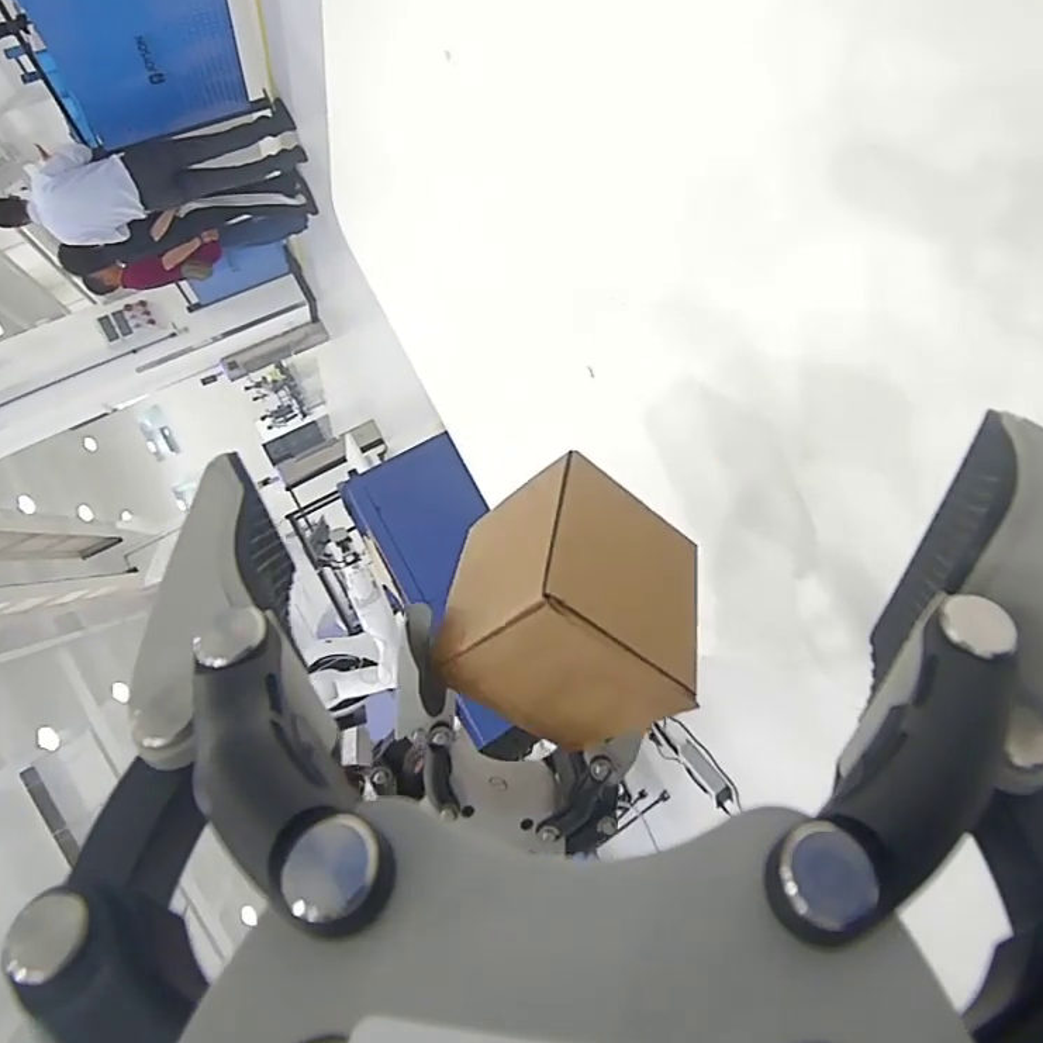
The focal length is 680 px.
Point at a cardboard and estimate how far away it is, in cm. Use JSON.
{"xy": [566, 629], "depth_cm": 25.2}
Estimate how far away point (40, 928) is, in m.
0.060
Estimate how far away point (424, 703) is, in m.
0.277
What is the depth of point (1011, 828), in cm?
7.5
